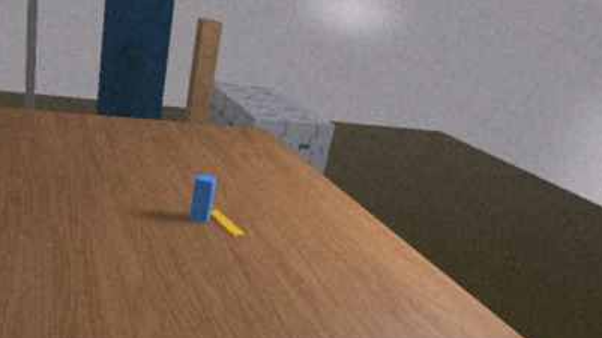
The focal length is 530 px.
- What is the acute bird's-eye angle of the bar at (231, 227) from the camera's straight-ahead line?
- Roughly 41 deg
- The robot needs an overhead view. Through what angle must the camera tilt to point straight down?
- Roughly 73 deg
